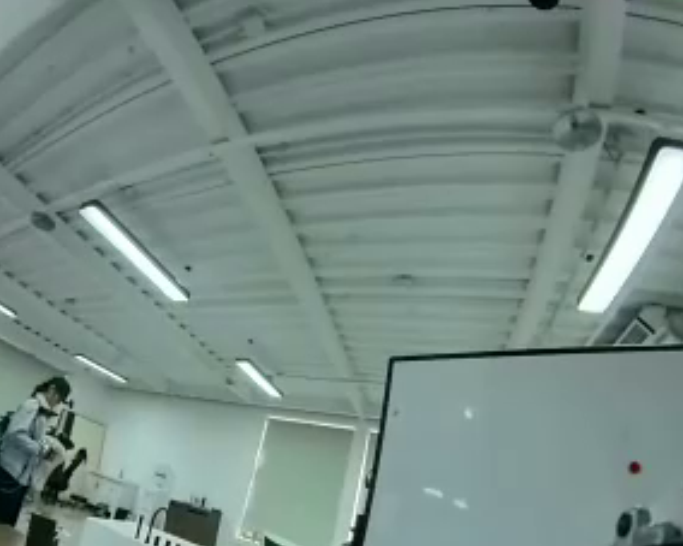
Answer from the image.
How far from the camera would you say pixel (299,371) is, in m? about 4.469 metres
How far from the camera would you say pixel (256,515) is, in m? about 3.835 metres
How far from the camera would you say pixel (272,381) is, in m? about 4.325 metres
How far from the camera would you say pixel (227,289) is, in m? about 3.249 metres
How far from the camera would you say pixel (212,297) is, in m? about 3.368 metres
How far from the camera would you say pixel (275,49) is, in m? about 1.664 metres
